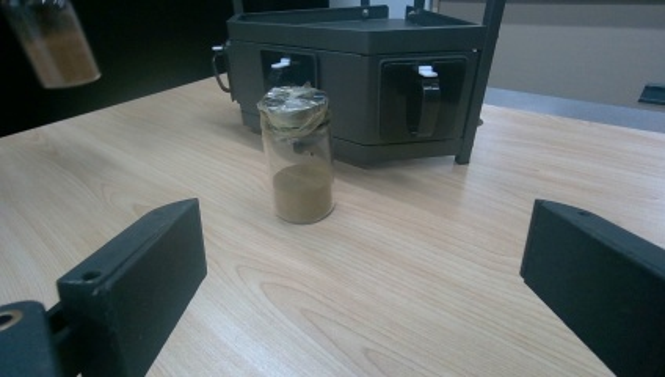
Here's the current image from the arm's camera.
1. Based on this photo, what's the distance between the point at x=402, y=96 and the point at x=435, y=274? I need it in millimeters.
200 millimeters
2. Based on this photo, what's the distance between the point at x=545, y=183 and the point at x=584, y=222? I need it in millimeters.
376 millimeters
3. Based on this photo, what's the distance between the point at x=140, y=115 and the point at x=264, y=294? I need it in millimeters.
570 millimeters
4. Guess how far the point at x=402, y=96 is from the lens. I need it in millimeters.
385 millimeters
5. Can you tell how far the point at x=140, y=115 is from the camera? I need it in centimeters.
68.2 centimeters
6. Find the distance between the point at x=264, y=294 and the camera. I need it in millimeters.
280 millimeters
